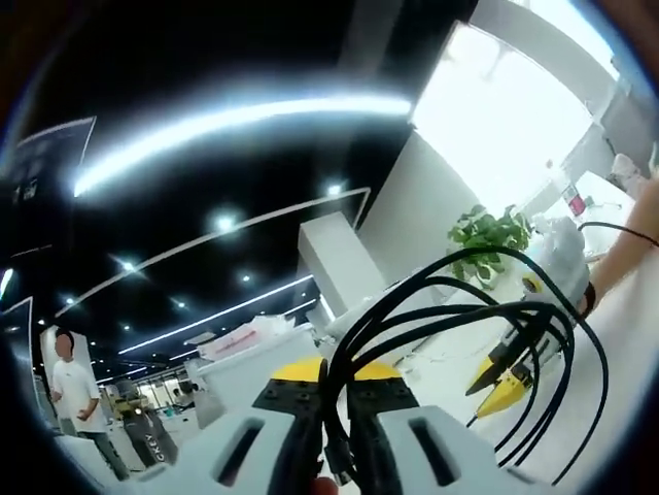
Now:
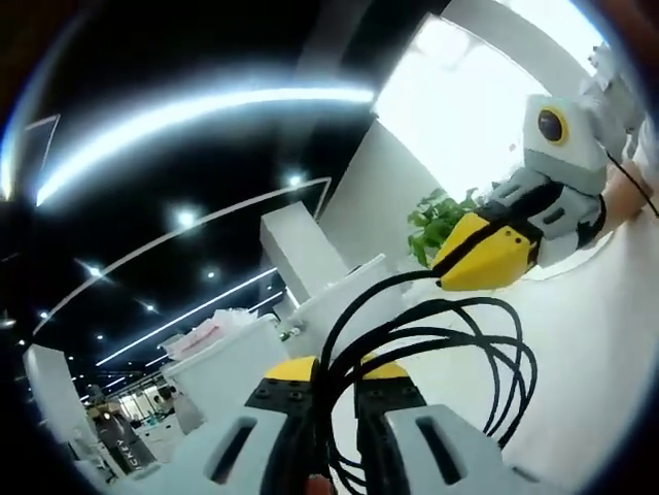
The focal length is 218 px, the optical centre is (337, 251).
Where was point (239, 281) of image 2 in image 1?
[274, 286]
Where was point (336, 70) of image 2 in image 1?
[370, 79]
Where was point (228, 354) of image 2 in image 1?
[263, 359]
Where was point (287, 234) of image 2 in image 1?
[326, 244]
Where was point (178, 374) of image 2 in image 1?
[208, 374]
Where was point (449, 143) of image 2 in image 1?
[486, 156]
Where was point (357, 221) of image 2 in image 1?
[395, 233]
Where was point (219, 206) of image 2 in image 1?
[258, 212]
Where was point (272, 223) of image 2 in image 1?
[311, 231]
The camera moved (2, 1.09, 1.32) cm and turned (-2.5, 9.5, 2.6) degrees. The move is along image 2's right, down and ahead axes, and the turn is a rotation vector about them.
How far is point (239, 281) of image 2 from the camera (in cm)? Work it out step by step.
Same point in image 1: (274, 286)
Lens distortion: too large to triangulate
Estimated depth ≈ 463.4 cm
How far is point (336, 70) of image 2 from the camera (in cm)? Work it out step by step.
Same point in image 1: (370, 79)
Lens distortion: too large to triangulate
Estimated depth ≈ 183.4 cm
